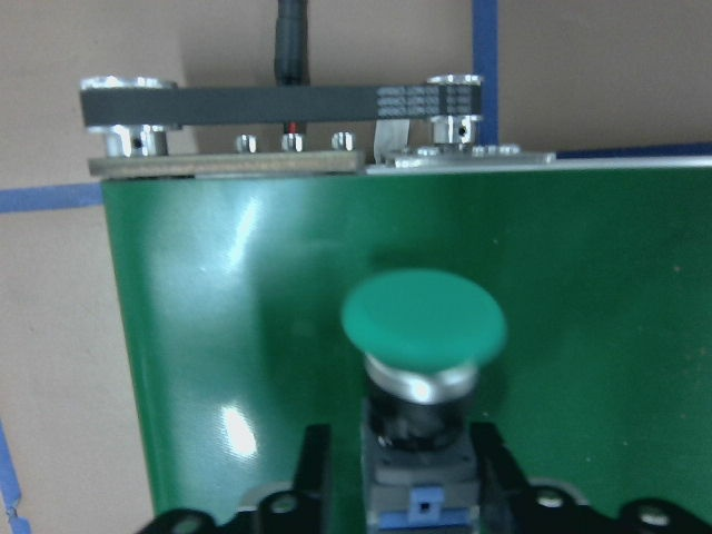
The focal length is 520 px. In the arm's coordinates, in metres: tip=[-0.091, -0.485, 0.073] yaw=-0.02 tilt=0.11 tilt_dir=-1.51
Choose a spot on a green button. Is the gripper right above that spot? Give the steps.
Green button: pixel (418, 319)
Where the gripper would land: (396, 434)
Gap right in the image ~ 0.004 m
Gap up in the image ~ 0.053 m
Image right, in the arm's axes = (cos(yaw), sin(yaw)) = (cos(-0.02), sin(-0.02)) = (1.000, -0.020)
Image up, in the arm's axes = (-sin(yaw), cos(yaw)) = (0.020, 1.000)
Move = gap right * image right + gap up * image up = 0.004 * (1.000, -0.020) + 0.053 * (0.020, 1.000) = (0.005, 0.053) m
Goal = tip + move = (-0.091, -0.485) + (0.005, 0.053) = (-0.086, -0.432) m
Length of the move = sqrt(0.005**2 + 0.053**2) = 0.053 m
Lined up (within 0.02 m)? 0.053 >= 0.02, so no
